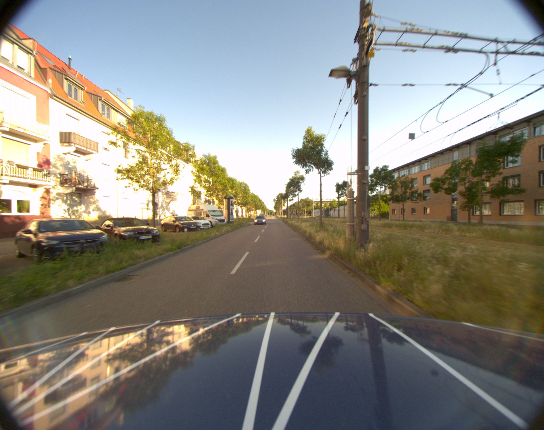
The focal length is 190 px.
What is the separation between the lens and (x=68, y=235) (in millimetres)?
6566

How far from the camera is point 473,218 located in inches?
1240

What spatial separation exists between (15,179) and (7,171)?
581 mm

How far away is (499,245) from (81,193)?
30.0 metres

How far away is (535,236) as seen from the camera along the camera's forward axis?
30.5 feet

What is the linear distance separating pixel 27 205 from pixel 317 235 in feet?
66.4

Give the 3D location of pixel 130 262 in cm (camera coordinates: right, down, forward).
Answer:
(-464, 146, 620)

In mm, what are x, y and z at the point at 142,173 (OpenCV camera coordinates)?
(-9302, -3086, 13605)

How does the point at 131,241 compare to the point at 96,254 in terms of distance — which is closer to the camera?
the point at 96,254

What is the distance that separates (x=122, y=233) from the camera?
8.61m

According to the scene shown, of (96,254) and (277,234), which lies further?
(277,234)

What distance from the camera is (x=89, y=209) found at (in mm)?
17907

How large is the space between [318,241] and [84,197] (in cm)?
2122

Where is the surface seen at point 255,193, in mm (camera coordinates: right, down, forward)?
(-6526, -8932, 71142)

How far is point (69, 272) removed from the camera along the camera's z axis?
5149 millimetres

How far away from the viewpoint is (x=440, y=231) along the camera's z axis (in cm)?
1413

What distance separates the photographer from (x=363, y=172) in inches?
239

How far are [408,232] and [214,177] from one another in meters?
21.4

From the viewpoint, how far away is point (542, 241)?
28.3ft

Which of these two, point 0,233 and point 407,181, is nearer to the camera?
point 0,233

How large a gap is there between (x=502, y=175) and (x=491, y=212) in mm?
5511

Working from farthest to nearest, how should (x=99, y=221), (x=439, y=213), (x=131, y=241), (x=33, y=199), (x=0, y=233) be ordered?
(x=439, y=213)
(x=99, y=221)
(x=33, y=199)
(x=0, y=233)
(x=131, y=241)

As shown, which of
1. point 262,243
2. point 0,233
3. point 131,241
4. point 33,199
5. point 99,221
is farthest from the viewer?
point 99,221
